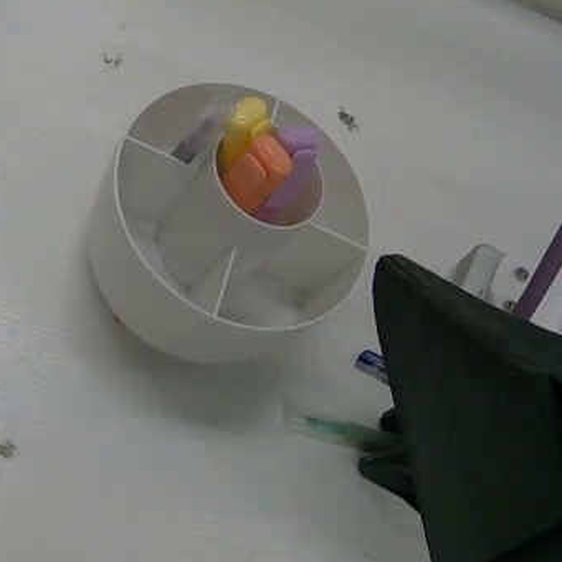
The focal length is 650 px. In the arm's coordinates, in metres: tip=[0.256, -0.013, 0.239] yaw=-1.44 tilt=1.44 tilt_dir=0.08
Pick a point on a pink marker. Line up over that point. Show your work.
Pink marker: pixel (288, 192)
Going straight down, the gripper lands at: (33, 439)
Offset right in the image ≈ 0.094 m
Offset up in the image ≈ 0.103 m
Image right, in the arm's axes = (cos(yaw), sin(yaw)) = (cos(-1.44), sin(-1.44)) = (0.130, -0.991)
Image up, in the arm's axes = (-sin(yaw), cos(yaw)) = (0.991, 0.130)
Move = offset right × image right + offset up × image up = 0.094 × (0.130, -0.991) + 0.103 × (0.991, 0.130) = (0.114, -0.080) m
New position = tip + move = (0.256, -0.013) + (0.114, -0.080) = (0.370, -0.093) m
Distance to move = √(0.114² + (-0.080)²) = 0.139 m
Lined up already (within 0.02 m)? 0.139 ≥ 0.02, so no
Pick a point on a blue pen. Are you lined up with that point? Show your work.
Blue pen: pixel (367, 362)
Going straight down, the gripper lands at: (33, 439)
Offset right in the image ≈ 0.206 m
Offset up in the image ≈ 0.060 m
Image right, in the arm's axes = (cos(yaw), sin(yaw)) = (cos(-1.44), sin(-1.44)) = (0.130, -0.991)
Image up, in the arm's axes = (-sin(yaw), cos(yaw)) = (0.991, 0.130)
Move = offset right × image right + offset up × image up = 0.206 × (0.130, -0.991) + 0.060 × (0.991, 0.130) = (0.086, -0.196) m
New position = tip + move = (0.256, -0.013) + (0.086, -0.196) = (0.342, -0.209) m
Distance to move = √(0.086² + (-0.196)²) = 0.214 m
Lined up (within 0.02 m)? 0.214 ≥ 0.02, so no
